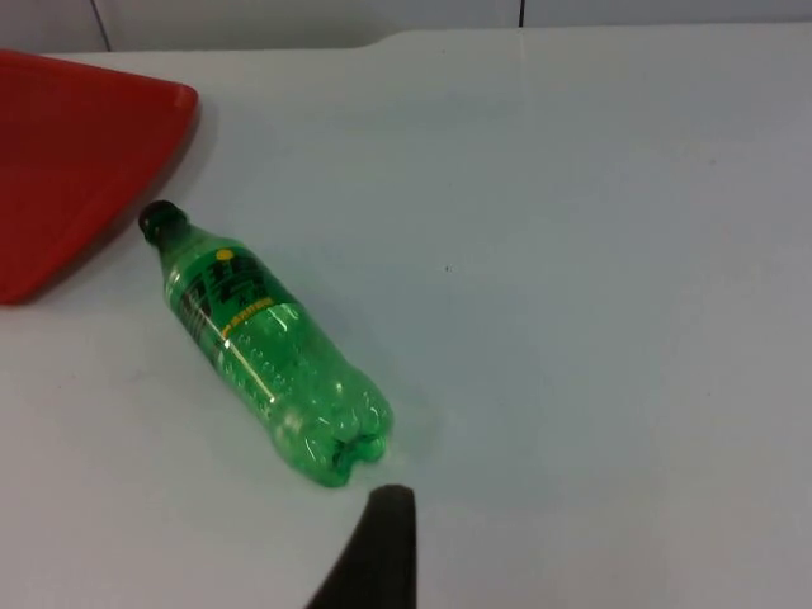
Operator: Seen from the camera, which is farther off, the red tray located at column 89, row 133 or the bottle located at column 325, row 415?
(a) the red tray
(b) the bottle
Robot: a
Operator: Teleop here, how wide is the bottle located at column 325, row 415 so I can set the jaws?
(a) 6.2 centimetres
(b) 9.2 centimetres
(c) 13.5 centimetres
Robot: a
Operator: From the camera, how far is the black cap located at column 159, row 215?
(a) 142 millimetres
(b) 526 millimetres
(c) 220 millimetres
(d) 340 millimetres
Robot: b
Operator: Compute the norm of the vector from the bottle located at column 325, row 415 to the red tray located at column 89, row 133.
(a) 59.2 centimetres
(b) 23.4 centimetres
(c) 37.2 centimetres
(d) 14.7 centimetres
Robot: c
